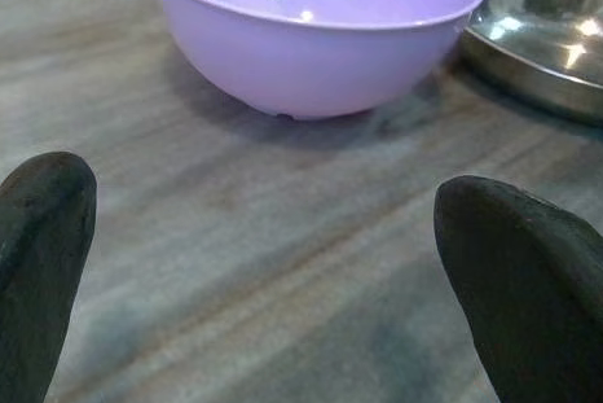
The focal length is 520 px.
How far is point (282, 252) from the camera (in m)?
0.17
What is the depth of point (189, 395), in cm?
13.2
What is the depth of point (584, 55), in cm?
29.3
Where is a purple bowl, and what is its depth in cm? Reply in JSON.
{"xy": [317, 9], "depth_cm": 27.9}
